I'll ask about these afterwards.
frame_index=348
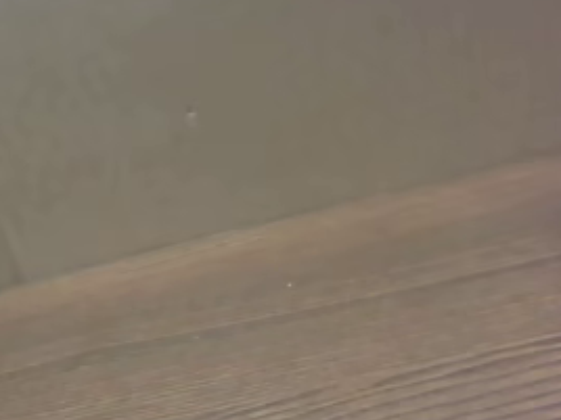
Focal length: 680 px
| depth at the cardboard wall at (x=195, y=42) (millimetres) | 581 |
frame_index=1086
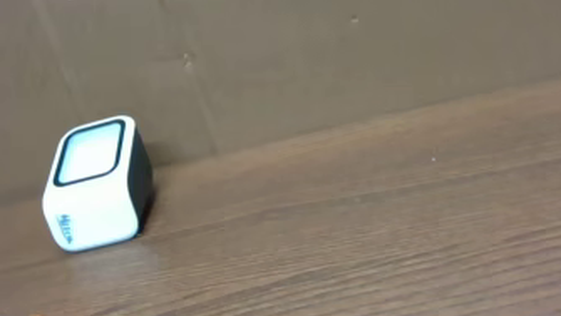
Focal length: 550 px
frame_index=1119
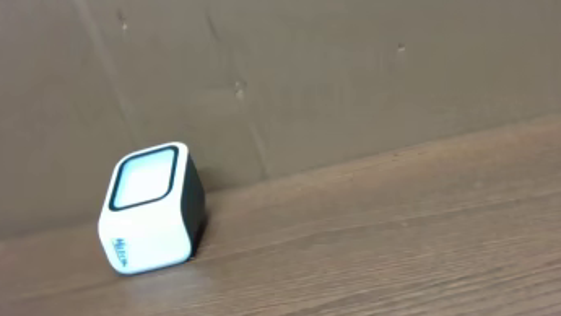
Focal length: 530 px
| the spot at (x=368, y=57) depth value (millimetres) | 593 |
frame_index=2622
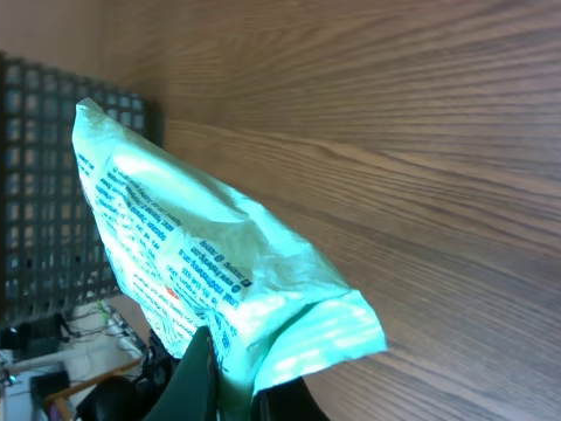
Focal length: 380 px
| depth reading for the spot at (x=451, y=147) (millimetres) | 318 |
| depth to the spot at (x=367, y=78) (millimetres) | 369 |
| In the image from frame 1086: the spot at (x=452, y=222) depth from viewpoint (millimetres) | 418 |
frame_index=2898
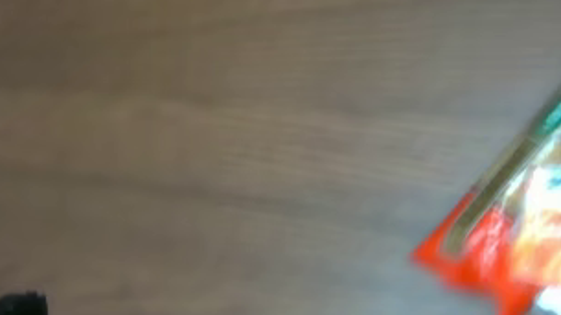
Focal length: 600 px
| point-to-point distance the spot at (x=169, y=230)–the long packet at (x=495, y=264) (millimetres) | 268 |
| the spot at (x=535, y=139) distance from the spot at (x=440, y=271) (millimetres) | 112 |
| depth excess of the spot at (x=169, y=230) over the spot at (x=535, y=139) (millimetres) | 123 |
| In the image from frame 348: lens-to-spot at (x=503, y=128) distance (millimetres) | 658 |
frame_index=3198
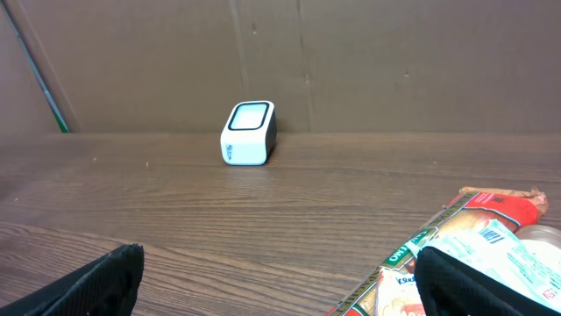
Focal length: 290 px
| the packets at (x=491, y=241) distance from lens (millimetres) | 228 |
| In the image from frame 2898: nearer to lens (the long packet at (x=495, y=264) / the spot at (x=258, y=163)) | long packet at (x=495, y=264) |
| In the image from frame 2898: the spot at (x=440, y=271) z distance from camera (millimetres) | 406 |
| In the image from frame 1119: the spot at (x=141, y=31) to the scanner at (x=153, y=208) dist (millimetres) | 219 |
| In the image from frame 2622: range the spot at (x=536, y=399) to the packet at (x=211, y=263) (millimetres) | 299 |
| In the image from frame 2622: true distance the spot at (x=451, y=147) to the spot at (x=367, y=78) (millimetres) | 106 |
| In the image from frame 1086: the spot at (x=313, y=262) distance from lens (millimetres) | 422 |
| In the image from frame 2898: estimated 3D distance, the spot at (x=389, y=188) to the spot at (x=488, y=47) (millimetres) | 137 |
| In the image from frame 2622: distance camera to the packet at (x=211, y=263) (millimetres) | 86 |
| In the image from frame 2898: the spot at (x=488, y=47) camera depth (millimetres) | 454 |
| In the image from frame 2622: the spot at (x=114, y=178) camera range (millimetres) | 104 |
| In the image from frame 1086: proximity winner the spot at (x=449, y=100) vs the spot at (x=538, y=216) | spot at (x=538, y=216) |
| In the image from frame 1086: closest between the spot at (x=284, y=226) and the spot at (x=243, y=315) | spot at (x=243, y=315) |
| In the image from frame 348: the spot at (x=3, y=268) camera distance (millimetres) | 619 |
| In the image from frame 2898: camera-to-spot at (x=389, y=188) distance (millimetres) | 460 |
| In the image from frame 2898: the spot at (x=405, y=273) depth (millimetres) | 443 |
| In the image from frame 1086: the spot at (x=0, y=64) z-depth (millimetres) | 637 |
